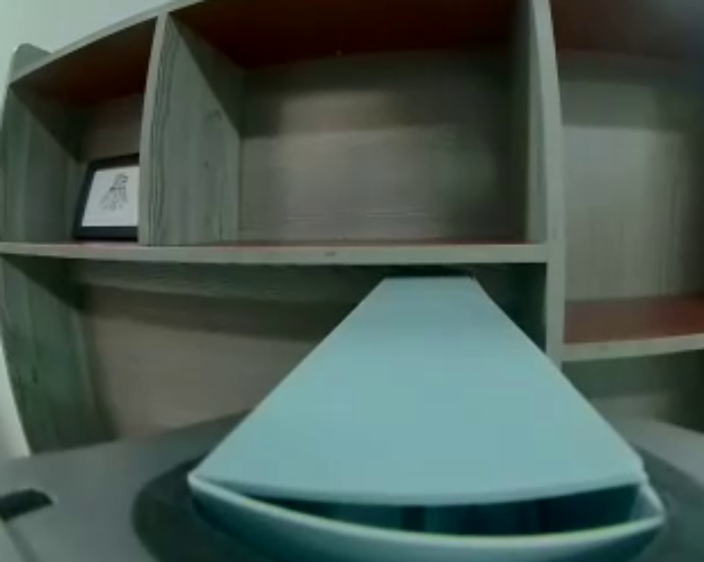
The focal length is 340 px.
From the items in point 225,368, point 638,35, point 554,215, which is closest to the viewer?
point 554,215

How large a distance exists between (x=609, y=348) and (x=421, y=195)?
0.721 ft

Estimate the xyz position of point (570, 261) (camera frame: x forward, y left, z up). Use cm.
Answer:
(29.4, -21.2, 1.5)

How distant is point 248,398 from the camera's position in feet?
1.362

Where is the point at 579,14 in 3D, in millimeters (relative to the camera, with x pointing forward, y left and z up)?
(199, -186, 227)

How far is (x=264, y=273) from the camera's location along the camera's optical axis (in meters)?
0.384

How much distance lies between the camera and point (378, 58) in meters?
0.319

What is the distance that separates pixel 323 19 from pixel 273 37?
0.205 feet

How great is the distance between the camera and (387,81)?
12.64 inches

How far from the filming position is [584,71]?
25.8 cm

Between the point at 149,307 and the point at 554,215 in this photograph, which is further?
the point at 149,307

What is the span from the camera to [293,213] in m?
0.370

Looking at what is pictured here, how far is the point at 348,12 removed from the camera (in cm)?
24.8

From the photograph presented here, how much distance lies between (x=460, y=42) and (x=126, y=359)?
583 mm

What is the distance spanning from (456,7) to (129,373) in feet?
1.960

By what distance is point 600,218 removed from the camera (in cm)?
27.9

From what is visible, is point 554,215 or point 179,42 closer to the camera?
point 554,215

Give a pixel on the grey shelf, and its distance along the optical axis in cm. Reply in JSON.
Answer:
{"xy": [378, 110], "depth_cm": 32.9}

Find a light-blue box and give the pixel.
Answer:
(421,407)
